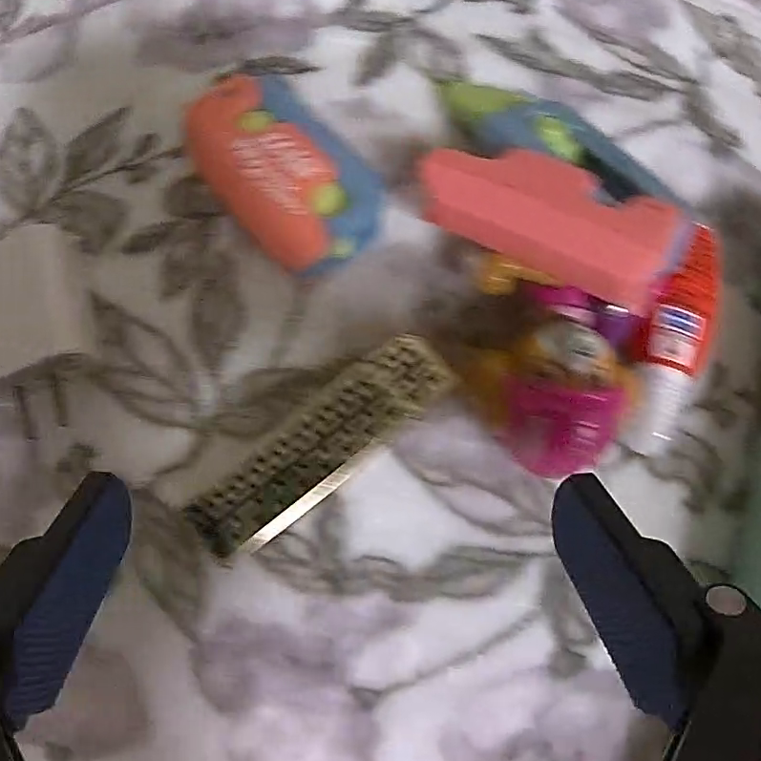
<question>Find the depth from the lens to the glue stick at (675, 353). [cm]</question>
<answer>The depth is 15.2 cm.</answer>
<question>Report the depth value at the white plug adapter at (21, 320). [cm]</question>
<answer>Roughly 14.8 cm.</answer>
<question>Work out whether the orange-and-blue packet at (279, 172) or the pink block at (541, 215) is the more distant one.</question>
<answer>The orange-and-blue packet is more distant.</answer>
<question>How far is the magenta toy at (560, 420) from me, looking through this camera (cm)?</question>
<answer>Roughly 13.2 cm from the viewpoint.</answer>
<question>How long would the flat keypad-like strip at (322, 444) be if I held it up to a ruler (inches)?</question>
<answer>3.1 in, roughly.</answer>
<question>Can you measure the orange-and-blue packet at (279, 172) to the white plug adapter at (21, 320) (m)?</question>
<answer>They're about 0.086 m apart.</answer>
